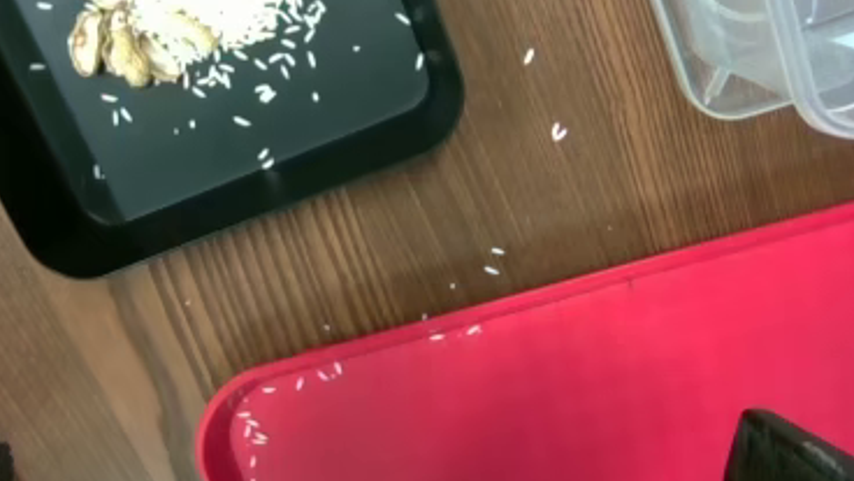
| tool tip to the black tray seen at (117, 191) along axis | 23.0 cm |
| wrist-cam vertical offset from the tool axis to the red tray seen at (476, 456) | Down 21.5 cm |
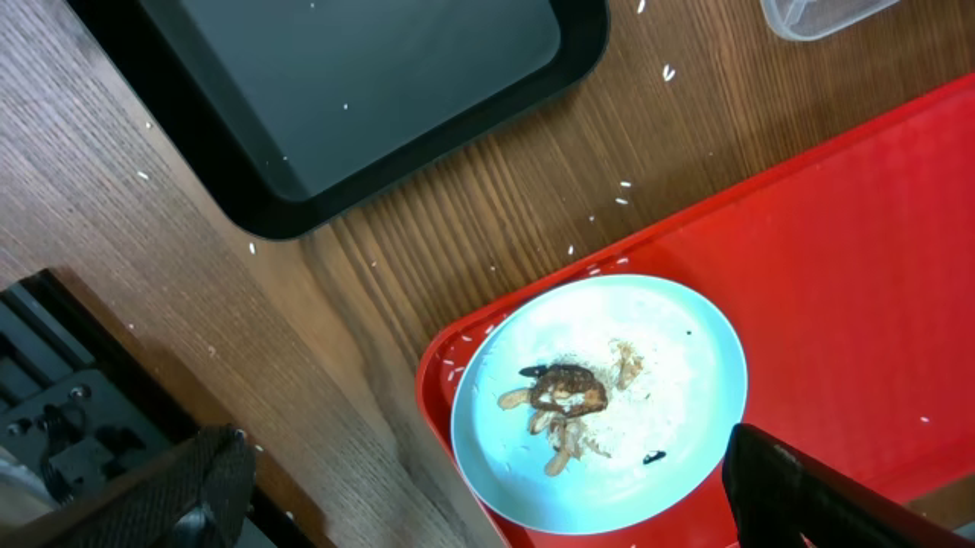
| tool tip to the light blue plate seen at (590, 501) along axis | 16.3 cm |
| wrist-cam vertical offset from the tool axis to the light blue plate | Down 21.4 cm |
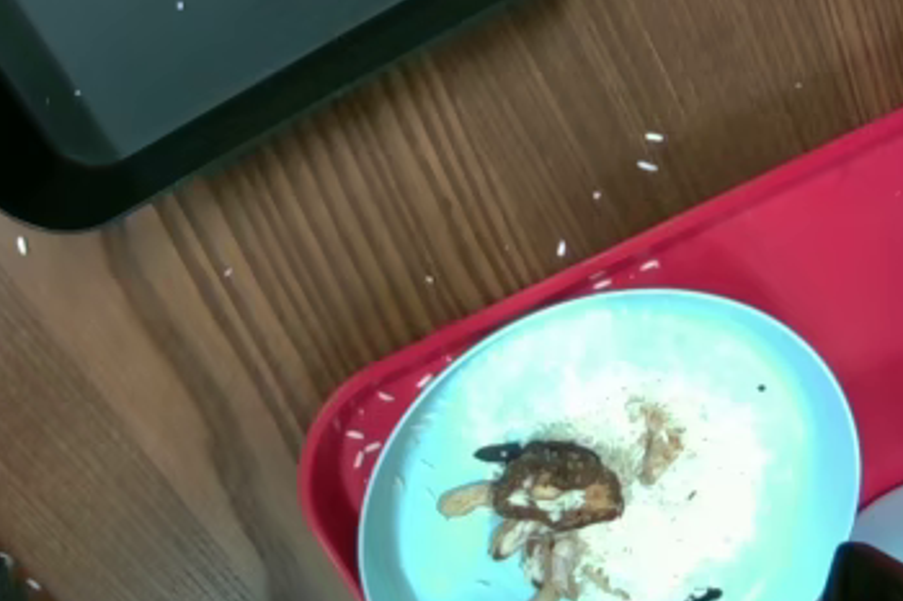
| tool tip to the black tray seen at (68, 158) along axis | 17.2 cm |
